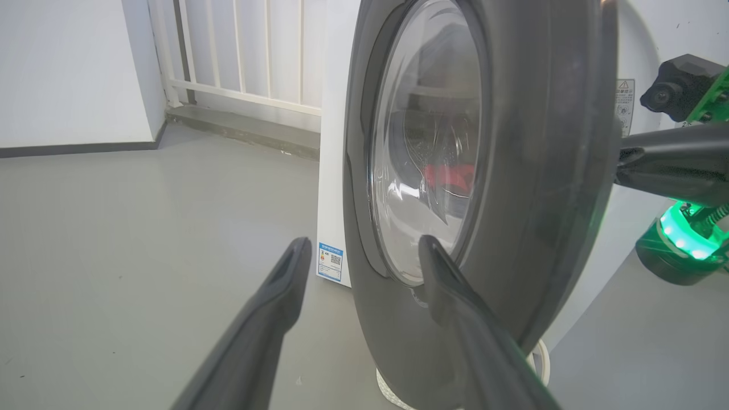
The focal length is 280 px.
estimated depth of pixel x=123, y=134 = 139 cm.
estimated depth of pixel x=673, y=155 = 12 cm.
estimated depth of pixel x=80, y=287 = 67 cm.
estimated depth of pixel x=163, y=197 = 107 cm.
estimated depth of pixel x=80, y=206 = 96 cm.
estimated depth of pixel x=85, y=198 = 101 cm.
